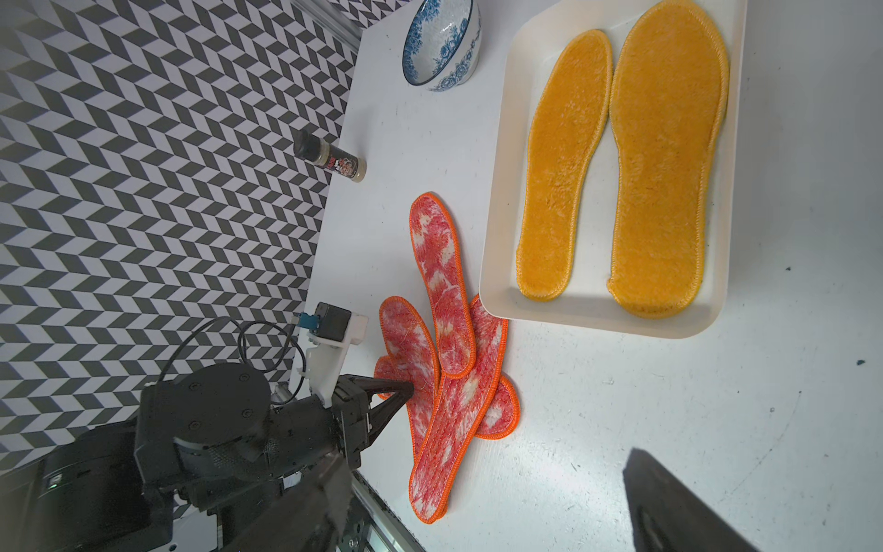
Judging by the image, how wide do you think the yellow insole at <571, 110> is? [millimetres]
~59 millimetres
Which one is closer to the lens, the blue-and-white floral bowl at <443, 41> or the shallow white box at <587, 307>, in this image?
The shallow white box
How far into the scene is the yellow insole at <571, 110>, counting from the camera? [millimetres]
~286 millimetres
How far off is the blue-and-white floral bowl at <443, 41> from the shallow white box at <587, 307>? [millimetres]
~382 millimetres
